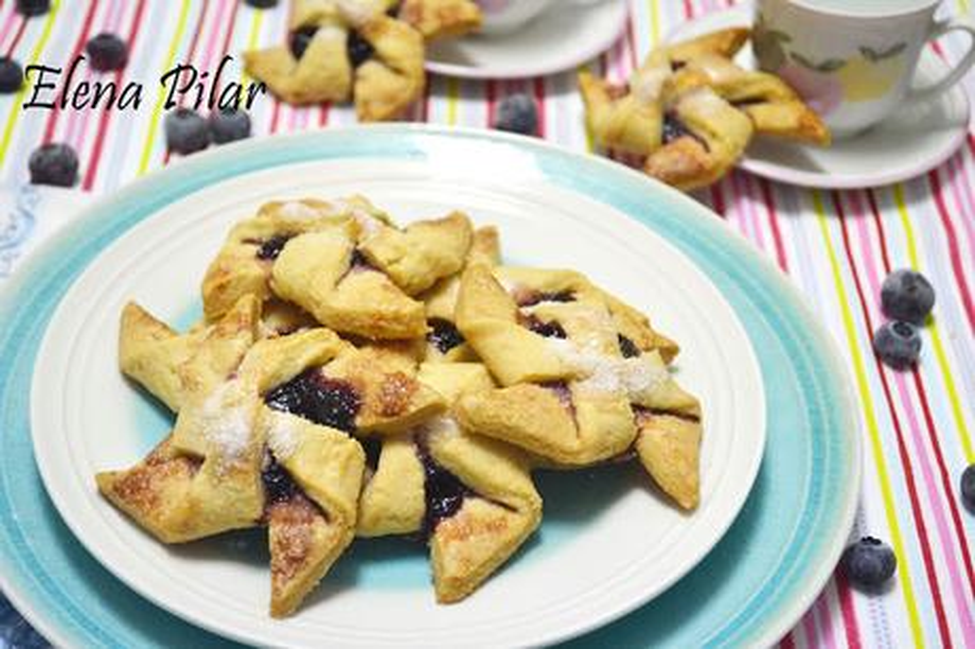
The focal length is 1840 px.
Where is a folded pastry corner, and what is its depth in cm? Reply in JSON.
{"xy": [308, 503], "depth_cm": 48.7}
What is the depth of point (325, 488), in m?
0.483
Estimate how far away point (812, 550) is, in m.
0.508
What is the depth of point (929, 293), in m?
0.638
